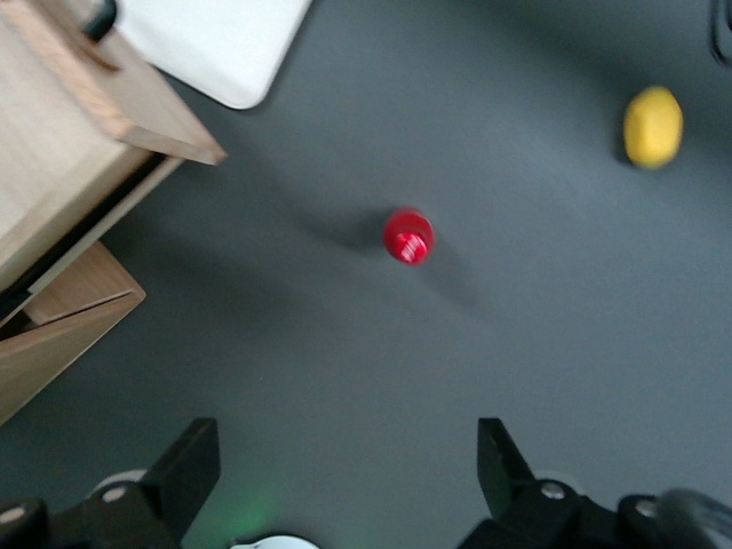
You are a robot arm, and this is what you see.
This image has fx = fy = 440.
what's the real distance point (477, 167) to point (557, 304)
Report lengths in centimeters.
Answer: Best guess: 20.6 cm.
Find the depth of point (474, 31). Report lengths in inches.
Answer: Around 20.0 in.
